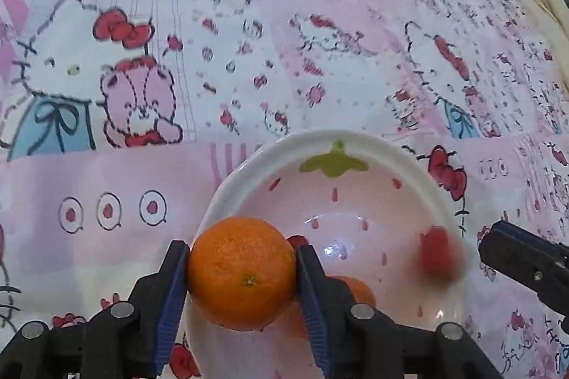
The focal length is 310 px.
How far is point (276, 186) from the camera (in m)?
0.179
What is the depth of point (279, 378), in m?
0.149
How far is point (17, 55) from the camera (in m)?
0.153
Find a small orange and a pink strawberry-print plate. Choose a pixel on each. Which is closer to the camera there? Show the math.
Small orange: pixel (240, 263), depth ≈ 9.9 cm
Pink strawberry-print plate: pixel (343, 190), depth ≈ 19.9 cm
Compare the depths: 9.9 < 19.9
Closer: small orange
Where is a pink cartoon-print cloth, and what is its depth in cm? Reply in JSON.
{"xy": [126, 24], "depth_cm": 18.7}
